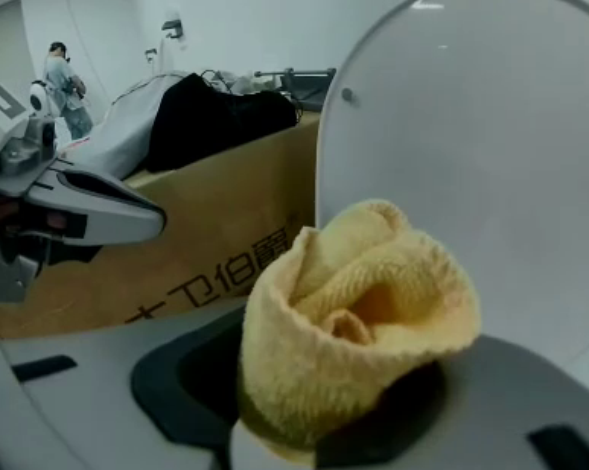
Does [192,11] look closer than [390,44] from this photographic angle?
No

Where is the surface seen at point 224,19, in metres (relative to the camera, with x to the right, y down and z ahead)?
(-0.277, -0.821, 0.622)

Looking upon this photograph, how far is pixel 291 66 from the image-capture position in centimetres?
52.0

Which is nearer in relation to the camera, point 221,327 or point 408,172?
point 221,327

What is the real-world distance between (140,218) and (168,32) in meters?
1.700

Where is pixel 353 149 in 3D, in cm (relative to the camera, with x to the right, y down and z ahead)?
(6.5, -9.0, 23.1)

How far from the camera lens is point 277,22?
462mm

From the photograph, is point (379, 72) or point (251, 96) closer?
point (379, 72)

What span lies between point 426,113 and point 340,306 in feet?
0.549

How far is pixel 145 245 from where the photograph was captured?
299 mm

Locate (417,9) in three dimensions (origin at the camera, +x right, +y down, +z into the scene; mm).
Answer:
(98, -166, 110)

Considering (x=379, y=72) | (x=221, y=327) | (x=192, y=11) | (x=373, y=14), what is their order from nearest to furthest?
(x=221, y=327)
(x=379, y=72)
(x=373, y=14)
(x=192, y=11)

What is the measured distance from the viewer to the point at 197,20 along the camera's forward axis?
770 mm

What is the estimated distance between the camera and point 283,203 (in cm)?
43.3

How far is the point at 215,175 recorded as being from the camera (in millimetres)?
310

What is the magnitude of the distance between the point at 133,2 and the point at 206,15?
2.626 m

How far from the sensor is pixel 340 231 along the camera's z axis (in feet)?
0.321

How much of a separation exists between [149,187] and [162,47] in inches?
46.24

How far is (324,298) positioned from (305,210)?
403 millimetres

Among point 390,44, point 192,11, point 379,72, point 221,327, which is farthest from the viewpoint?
point 192,11

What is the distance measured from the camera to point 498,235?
0.153 m

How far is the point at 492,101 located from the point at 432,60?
2.16 inches

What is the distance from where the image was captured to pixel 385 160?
0.207 m
